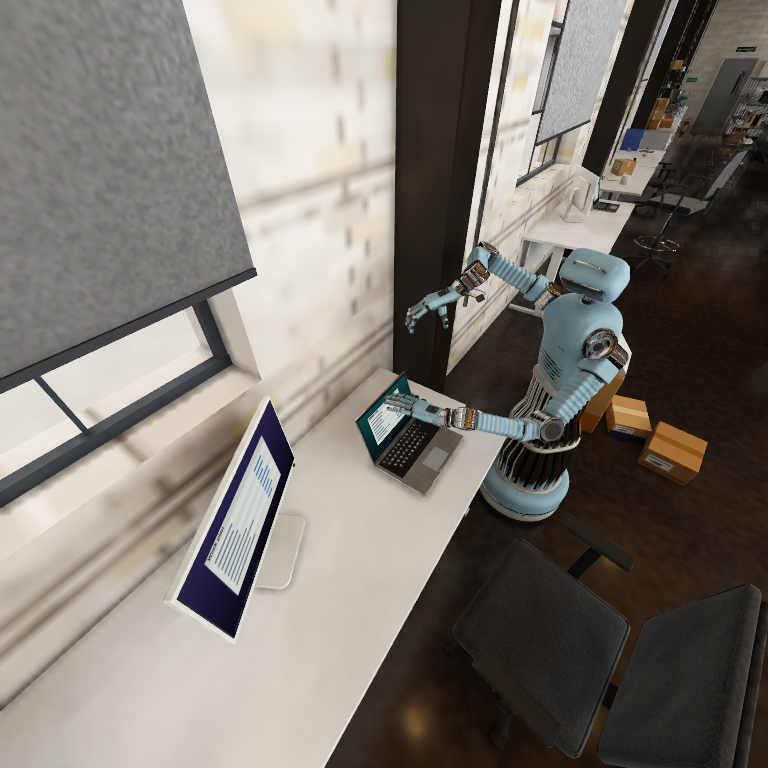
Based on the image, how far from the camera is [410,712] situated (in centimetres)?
136.5

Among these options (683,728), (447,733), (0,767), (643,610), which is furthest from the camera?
(643,610)

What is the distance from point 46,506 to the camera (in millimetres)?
817

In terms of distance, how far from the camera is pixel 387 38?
1034mm

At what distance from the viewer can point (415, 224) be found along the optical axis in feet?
4.492

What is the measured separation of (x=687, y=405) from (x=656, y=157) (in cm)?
563.6

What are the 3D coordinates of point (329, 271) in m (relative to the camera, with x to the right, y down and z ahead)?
(-0.191, -0.394, 1.214)

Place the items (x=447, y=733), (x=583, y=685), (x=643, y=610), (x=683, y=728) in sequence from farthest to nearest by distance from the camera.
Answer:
(x=643, y=610) > (x=447, y=733) > (x=583, y=685) > (x=683, y=728)

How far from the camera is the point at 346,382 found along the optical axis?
1593mm

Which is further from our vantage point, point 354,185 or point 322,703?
point 354,185

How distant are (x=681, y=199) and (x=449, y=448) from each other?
13.892ft

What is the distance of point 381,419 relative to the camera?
1.326 m

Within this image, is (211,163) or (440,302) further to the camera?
(440,302)

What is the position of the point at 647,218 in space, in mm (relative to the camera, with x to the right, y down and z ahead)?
(4393, -2759, 5778)

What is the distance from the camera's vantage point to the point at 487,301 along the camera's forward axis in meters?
3.019

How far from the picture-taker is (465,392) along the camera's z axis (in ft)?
8.892

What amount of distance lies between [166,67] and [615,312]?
52.97 inches

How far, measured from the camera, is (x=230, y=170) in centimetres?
80.5

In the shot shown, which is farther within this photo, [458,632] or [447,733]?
[447,733]

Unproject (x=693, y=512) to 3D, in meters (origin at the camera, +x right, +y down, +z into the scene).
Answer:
(1.757, 0.729, 1.967)

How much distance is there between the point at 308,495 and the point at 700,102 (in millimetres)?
19107

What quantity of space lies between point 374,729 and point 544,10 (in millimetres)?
3418

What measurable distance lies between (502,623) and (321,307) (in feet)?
4.158
